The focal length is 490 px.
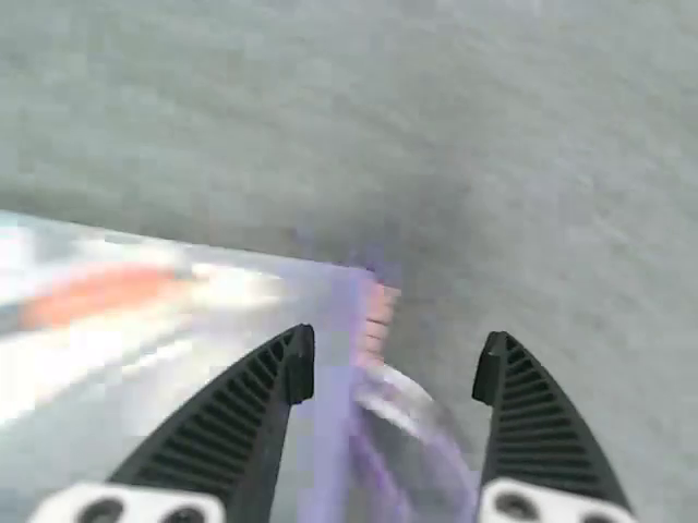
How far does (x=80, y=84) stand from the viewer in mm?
213

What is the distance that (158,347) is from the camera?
20.4 centimetres

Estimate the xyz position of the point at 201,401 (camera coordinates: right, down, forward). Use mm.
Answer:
(-32, 28, 100)

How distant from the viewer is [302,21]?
0.246 meters

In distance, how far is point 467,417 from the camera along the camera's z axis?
0.766 feet

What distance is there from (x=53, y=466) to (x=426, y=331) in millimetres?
163

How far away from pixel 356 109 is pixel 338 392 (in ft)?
0.451

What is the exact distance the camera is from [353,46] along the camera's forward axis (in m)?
0.252

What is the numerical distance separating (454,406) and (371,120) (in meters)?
0.146

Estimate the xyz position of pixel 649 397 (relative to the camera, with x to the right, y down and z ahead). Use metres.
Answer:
(0.154, 0.072, 0.263)

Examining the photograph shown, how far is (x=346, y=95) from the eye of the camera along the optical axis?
0.806ft

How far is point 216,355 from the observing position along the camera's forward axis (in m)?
0.209

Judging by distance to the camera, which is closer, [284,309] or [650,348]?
[284,309]

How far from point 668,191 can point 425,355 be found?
184 mm

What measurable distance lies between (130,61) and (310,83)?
0.081 meters

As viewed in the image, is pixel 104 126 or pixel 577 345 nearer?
pixel 104 126

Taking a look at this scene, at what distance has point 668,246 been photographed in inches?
11.21

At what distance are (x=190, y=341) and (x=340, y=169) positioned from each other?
105 mm

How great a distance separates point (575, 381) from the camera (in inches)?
9.93

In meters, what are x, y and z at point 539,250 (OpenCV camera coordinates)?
(0.095, -0.006, 0.261)

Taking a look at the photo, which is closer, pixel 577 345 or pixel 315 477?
pixel 315 477
